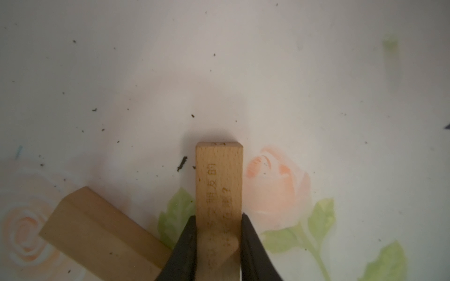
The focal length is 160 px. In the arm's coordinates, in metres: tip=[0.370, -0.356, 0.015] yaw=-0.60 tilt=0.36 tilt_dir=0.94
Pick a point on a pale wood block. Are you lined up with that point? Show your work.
Pale wood block: pixel (219, 175)
Going straight down, the gripper lands at: (220, 225)
Error right in the picture ≈ -0.001 m
Error up in the picture ≈ 0.033 m
Picture right, in the arm's axes = (cos(yaw), sin(yaw)) = (cos(-0.60), sin(-0.60)) = (0.825, -0.565)
Picture up, in the arm's axes = (-sin(yaw), cos(yaw)) = (0.565, 0.825)
Move = error right × picture right + error up × picture up = -0.001 × (0.825, -0.565) + 0.033 × (0.565, 0.825) = (0.018, 0.028) m
Target = tip + move = (0.370, -0.356) + (0.018, 0.028) = (0.388, -0.328) m
Length of the move = √(0.018² + 0.028²) = 0.033 m
Lined up (within 0.02 m)? 0.033 ≥ 0.02, so no
